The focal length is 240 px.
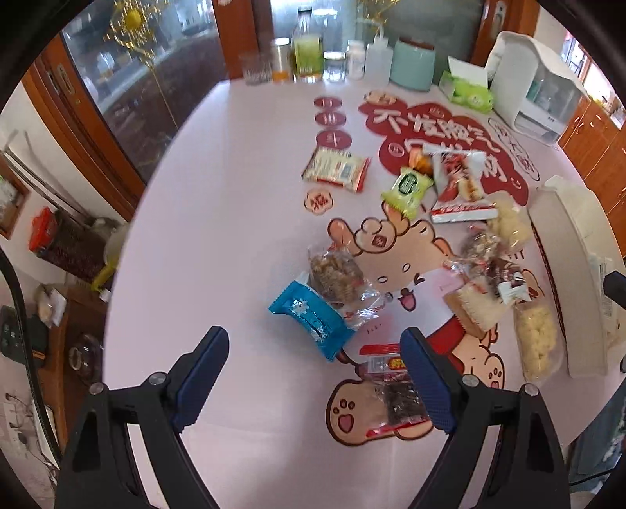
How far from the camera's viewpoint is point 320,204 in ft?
0.931

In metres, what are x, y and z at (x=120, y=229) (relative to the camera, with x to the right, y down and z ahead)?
(-1.032, -0.195, 0.986)

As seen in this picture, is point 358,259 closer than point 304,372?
No

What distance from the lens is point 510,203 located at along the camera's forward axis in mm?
245

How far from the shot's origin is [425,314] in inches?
8.85

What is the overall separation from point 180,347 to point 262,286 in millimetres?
114

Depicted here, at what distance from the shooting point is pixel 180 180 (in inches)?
12.51

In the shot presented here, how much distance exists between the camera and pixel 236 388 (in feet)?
0.663

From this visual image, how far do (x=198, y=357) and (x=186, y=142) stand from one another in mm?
429

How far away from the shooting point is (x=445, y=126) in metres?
0.366

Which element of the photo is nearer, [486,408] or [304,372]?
[486,408]

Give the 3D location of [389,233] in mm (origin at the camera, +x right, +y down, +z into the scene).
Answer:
(90, -37, 265)

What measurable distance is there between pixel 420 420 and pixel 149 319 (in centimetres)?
30.2

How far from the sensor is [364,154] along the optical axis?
322 mm

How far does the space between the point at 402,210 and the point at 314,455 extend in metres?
0.283

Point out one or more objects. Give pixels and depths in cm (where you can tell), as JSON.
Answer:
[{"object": "blue snack packet", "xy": [308, 319], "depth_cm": 20.5}, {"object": "striped white wafer packet", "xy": [337, 170], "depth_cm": 28.8}, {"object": "red-labelled clear packet", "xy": [391, 387]}, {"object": "green packet", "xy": [407, 188], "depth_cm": 27.0}]

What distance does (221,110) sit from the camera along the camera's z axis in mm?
403

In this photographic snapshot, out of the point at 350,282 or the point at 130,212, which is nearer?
the point at 350,282
